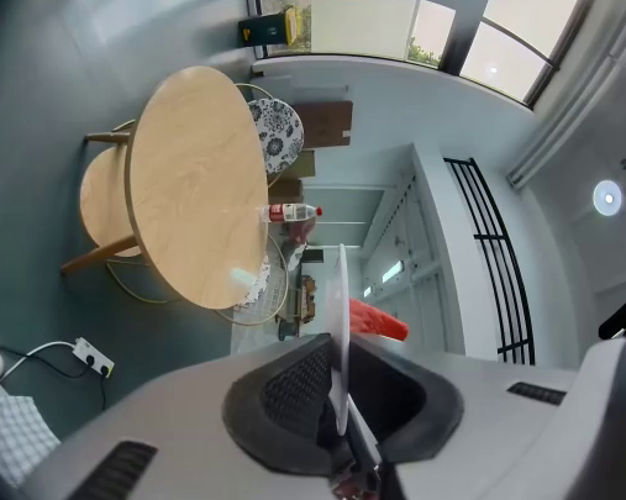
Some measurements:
Operator: At what distance from the camera does the point at <482, 267> appear? (in meters) No need to be exact.
Robot: 1.6 m.
Operator: Looking at this photo, is the point at <219, 327> farther from the camera than the point at <377, 201>? Yes or no?
Robot: No.
Operator: camera to the point at <180, 229> longer than camera to the point at <356, 195>? Yes or no?
Robot: No.
Operator: Please tell me the depth of the point at <490, 299> as seen from the camera. (in meters) No need to be exact.
Robot: 1.6 m.
Operator: Estimate the camera's range to the point at <194, 164>. (in meters) No need to be exact.
Robot: 0.3 m.
Operator: Distance of the point at <219, 327> relative to the point at <377, 201>? (in meters) No need to be exact.
Robot: 3.7 m.
